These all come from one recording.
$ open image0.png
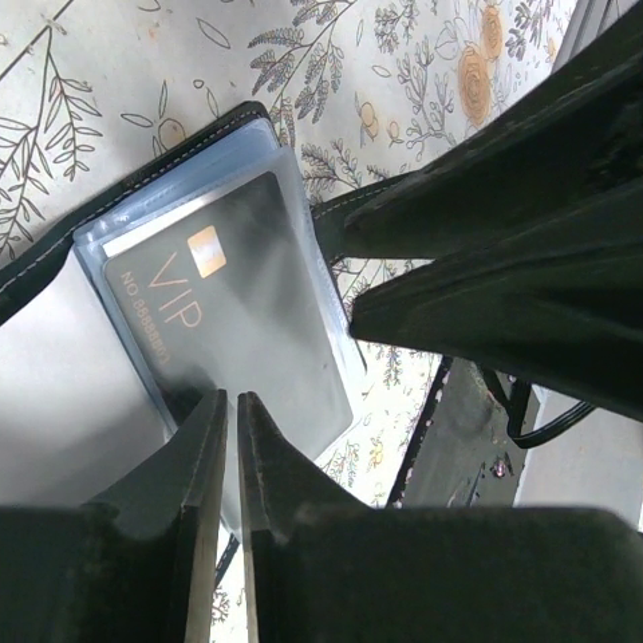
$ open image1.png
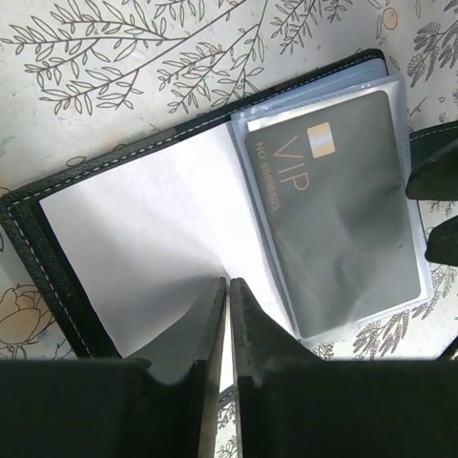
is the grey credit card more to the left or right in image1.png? right
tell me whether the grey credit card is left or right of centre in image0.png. left
